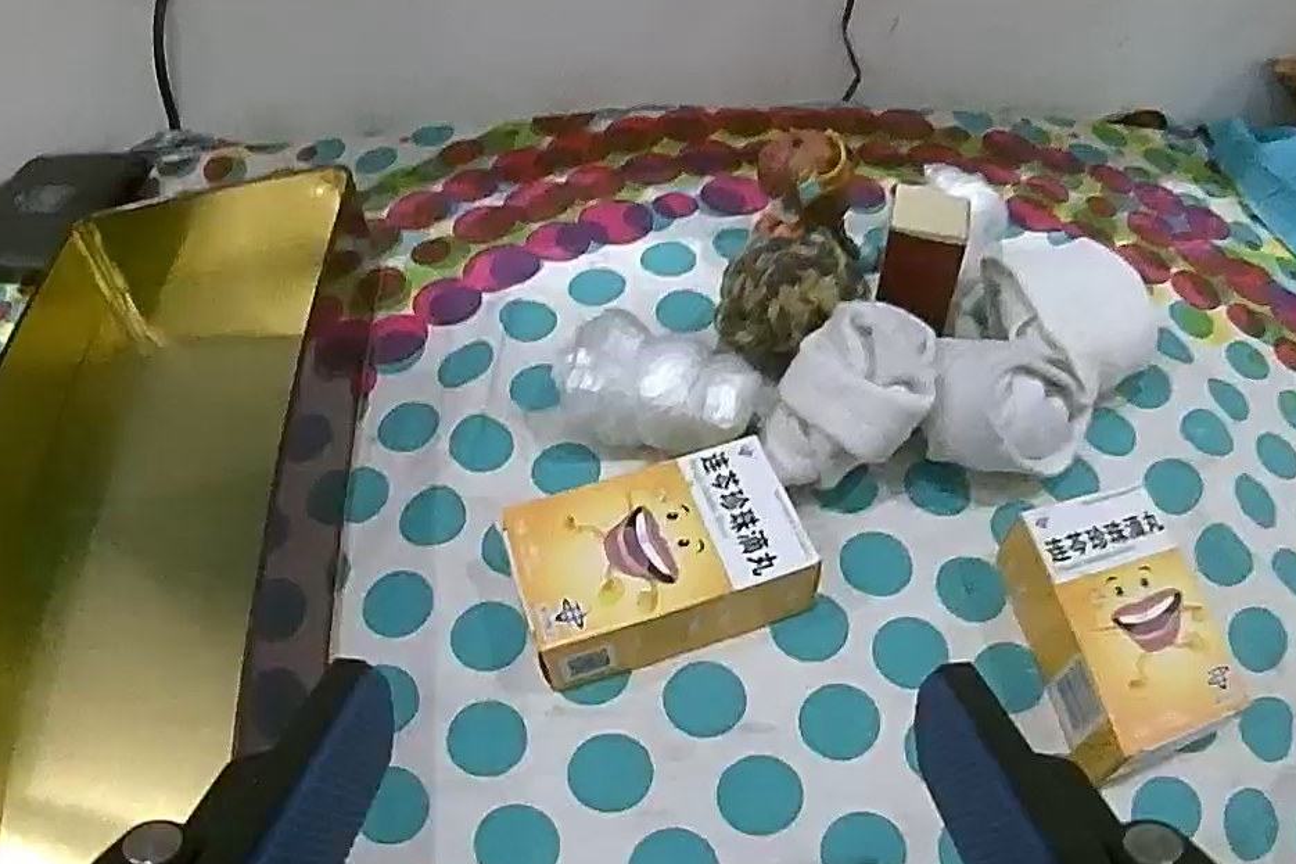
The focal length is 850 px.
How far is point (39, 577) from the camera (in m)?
0.27
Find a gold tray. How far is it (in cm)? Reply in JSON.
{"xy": [153, 450], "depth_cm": 31.3}
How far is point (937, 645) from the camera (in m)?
0.25
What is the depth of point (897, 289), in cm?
30.7
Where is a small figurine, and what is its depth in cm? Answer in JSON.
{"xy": [792, 275], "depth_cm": 29.0}
